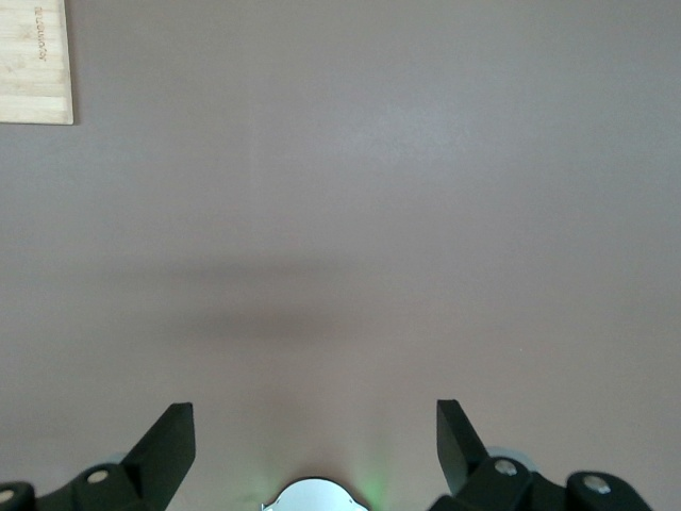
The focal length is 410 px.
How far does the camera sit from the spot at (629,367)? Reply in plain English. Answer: 0.664 metres from the camera.
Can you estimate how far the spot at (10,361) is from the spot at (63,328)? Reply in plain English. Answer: 0.112 metres or so.
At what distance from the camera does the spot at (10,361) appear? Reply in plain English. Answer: Somewhere near 0.676 metres.
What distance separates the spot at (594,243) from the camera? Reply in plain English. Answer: Estimated at 0.630 metres.
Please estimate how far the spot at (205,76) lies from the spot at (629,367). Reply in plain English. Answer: Roughly 0.803 metres in a straight line.
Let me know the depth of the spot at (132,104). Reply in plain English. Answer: I'd say 0.604 metres.
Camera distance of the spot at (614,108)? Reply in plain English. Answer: That's 0.595 metres.
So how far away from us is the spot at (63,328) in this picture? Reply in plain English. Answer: It's roughly 0.665 metres from the lens.
